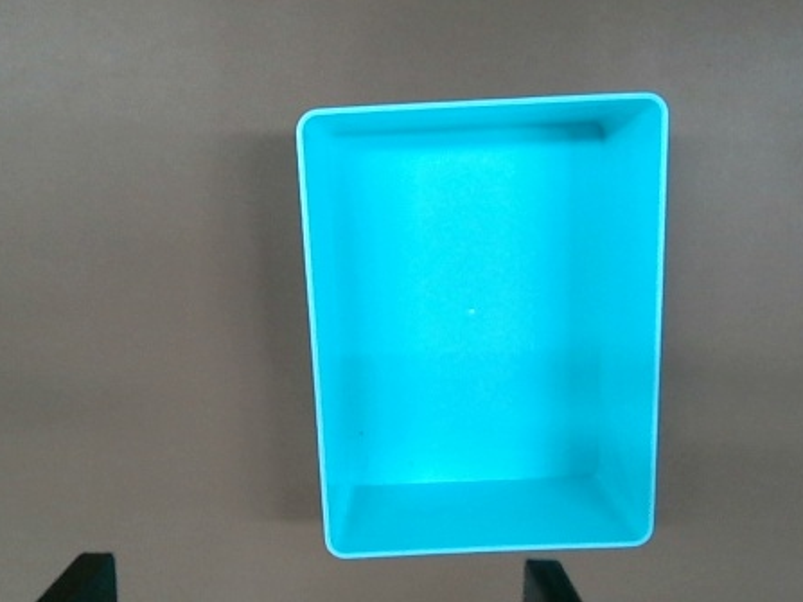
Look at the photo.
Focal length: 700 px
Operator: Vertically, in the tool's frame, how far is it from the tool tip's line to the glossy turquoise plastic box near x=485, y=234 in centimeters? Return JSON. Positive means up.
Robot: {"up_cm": 8.0}
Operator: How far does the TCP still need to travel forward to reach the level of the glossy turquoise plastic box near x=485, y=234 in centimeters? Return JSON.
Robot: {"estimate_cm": 41.2}
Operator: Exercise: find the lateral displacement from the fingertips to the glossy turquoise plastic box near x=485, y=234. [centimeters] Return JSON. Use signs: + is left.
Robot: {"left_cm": -10.7}
